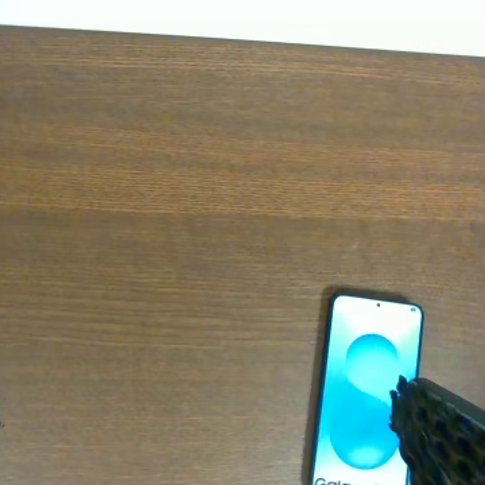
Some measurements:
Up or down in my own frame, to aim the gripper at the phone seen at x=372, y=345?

Shift down.

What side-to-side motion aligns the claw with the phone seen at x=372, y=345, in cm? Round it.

14 cm right, approximately.

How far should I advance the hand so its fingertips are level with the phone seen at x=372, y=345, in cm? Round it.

Roughly 20 cm ahead of the tips.

